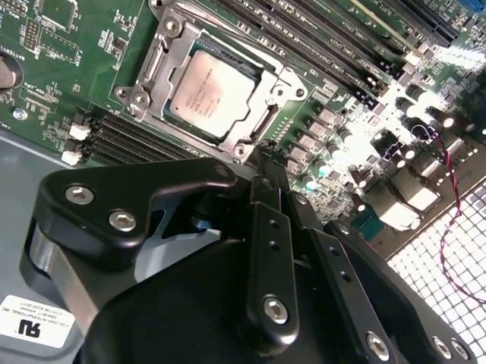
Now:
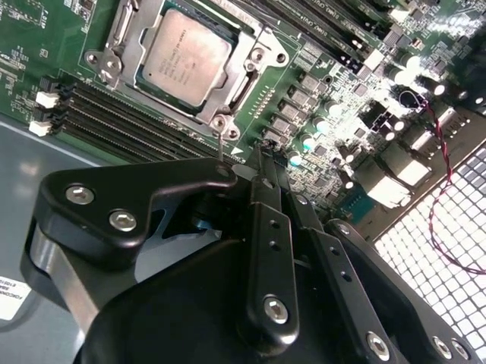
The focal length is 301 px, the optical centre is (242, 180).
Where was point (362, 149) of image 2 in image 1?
[374, 174]
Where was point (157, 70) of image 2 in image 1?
[184, 104]
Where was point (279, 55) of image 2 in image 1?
[298, 90]
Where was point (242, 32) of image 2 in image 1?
[265, 71]
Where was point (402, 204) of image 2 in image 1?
[412, 227]
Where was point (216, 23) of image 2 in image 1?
[240, 61]
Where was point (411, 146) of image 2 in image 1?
[421, 173]
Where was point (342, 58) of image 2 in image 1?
[358, 93]
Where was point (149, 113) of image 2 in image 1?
[174, 142]
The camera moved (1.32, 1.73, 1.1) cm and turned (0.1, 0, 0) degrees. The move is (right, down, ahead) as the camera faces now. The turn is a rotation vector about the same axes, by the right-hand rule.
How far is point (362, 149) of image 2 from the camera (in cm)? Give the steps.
Same point in image 1: (374, 174)
Lens distortion: small
With the camera's turn undone = (374, 174) rotated by (-0.1, 0, 0) degrees = (374, 175)
Disparity in y = 175 - 149 = 26 px
Pixels from centre = 175 - 180 = -5 px
Depth = (focal length × move down - pixels from centre × move ahead) / disparity = (301 × 1.73 - (-5) × 1.1) / 26 = (520.73 - (-5.5)) / 26 = 526.23 / 26 = 20.2 cm
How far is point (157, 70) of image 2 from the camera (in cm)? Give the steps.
Same point in image 1: (184, 104)
Lens distortion: small
With the camera's turn undone = (184, 104) rotated by (-0.1, 0, 0) degrees = (184, 105)
Disparity in y = 105 - 70 = 35 px
Pixels from centre = 105 - 180 = -75 px
Depth = (focal length × move down - pixels from centre × move ahead) / disparity = (301 × 1.73 - (-75) × 1.1) / 35 = (520.73 - (-82.5)) / 35 = 603.23 / 35 = 17.2 cm
